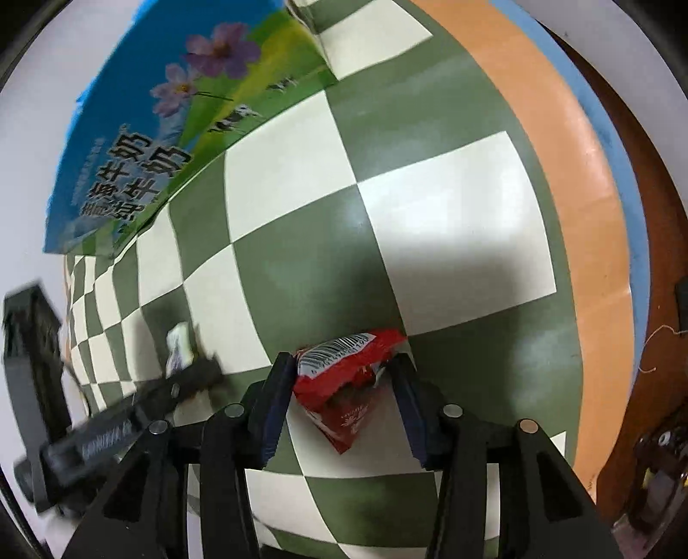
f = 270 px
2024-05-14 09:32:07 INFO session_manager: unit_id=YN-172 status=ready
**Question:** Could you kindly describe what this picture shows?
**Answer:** The picture shows a black two-fingered gripper over a checkered mat, with a small red wrapper between its fingers and a colourful carton bearing Chinese characters, flowers and cows at the upper left.

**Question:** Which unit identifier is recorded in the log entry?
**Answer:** The unit identifier recorded in the log entry is YN-172.

**Question:** does point column 430, row 287 sit further than 5 centimetres away from the lens
**Answer:** Yes

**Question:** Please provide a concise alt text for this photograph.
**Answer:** A black robotic gripper is positioned around a small red packet on a green and white checkered surface.

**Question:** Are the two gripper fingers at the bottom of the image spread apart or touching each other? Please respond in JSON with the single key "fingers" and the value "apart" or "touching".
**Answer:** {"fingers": "apart"}

**Question:** What's the range from the camera to the red snack packet at column 344, row 387 in cm? Roughly is fine. Just the number.
**Answer:** 10

**Question:** I'd like the distance from the camera to point column 135, row 209. Use cm. Roughly is fine. Just the number.
**Answer:** 18

